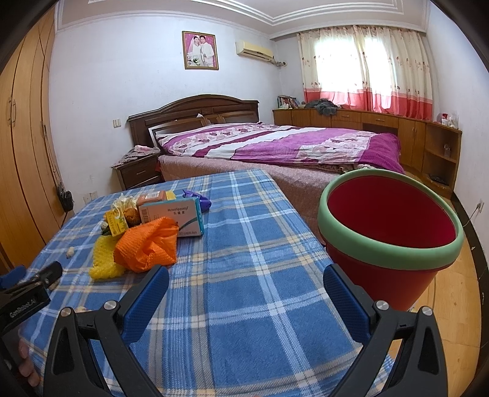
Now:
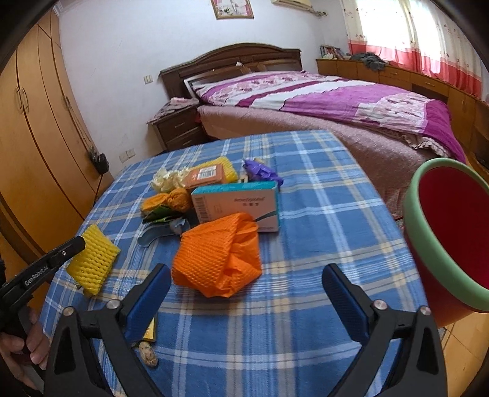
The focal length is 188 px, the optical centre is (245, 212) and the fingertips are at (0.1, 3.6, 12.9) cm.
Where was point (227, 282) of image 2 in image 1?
[145, 258]
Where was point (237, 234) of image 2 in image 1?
[161, 229]
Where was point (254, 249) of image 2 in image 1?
[172, 242]
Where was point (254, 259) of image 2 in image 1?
[171, 249]
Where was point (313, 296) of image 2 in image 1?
[223, 273]
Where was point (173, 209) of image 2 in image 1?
[126, 220]
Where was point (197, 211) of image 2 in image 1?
[142, 220]
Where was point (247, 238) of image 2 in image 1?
[169, 234]
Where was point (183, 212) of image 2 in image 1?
[133, 223]
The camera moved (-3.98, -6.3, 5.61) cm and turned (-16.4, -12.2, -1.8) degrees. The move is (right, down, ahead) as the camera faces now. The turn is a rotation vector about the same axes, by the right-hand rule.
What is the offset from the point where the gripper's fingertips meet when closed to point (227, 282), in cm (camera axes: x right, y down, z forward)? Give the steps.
Match in image 1: (145, 258)
Lens distortion: noticeable, but triangulation still works here
Corrected for the turn = (145, 258) rotated by (16.4, 12.2, 1.8) degrees = (193, 199)
Parallax in y = 199 - 282 = -83 px
Pixels from centre = 199 - 212 = -13 px
Depth = (focal length * move down - pixels from centre * move ahead) / parallax = (188 * (-6.3) - (-13) * 5.61) / (-83) = (-1184.4 - (-72.93)) / (-83) = -1111.47 / (-83) = 13.4 cm
Right of the camera: about -1.3 cm
Down from the camera: about 5.3 cm
Offset = (right, down, depth) - fingertips = (-1.3, 5.3, 13.4) - (0.1, 3.6, 12.9) = (-1.4, 1.7, 0.5) cm
Between the fingers? maybe
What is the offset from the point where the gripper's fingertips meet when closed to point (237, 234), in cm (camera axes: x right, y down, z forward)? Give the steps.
Match in image 1: (161, 229)
Lens distortion: small
Corrected for the turn = (161, 229) rotated by (16.4, 12.2, 1.8) degrees = (205, 173)
Parallax in y = 173 - 234 = -61 px
Pixels from centre = 173 - 212 = -39 px
Depth = (focal length * move down - pixels from centre * move ahead) / parallax = (188 * (-6.3) - (-39) * 5.61) / (-61) = (-1184.4 - (-218.79)) / (-61) = -965.61 / (-61) = 15.8 cm
Right of the camera = (x - centre x) * depth / focal length = (237 - 245) * 15.8 / 188 = -0.7 cm
Down from the camera = (y - centre y) * depth / focal length = (234 - 212) * 15.8 / 188 = 1.8 cm
Offset = (right, down, depth) - fingertips = (-0.7, 1.8, 15.8) - (0.1, 3.6, 12.9) = (-0.8, -1.8, 2.9) cm
Between the fingers? no
